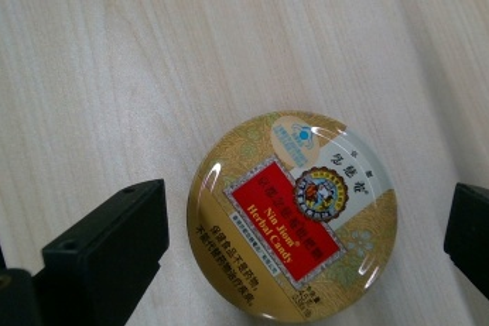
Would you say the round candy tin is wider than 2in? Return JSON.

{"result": true}

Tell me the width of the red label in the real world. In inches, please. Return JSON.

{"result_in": 0.6}

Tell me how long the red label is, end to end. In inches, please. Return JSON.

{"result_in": 1.4}

